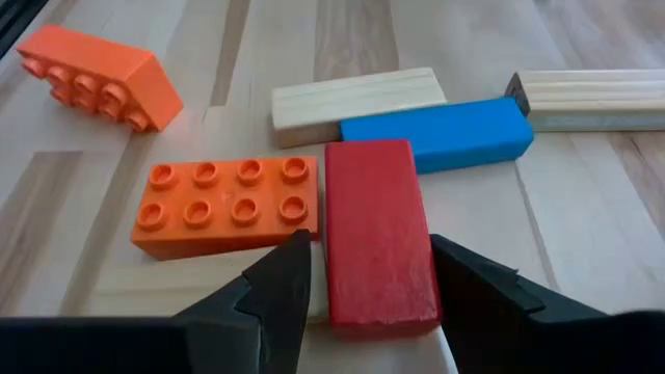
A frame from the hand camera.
Does the right side of the frame lie nearer to the blue bar @ [436, 132] than the left side does? yes
If y counts upward from the bottom of the image, does min(y of the red block @ [379, 234], y of the blue bar @ [436, 132]) equal the y of the red block @ [379, 234]? yes
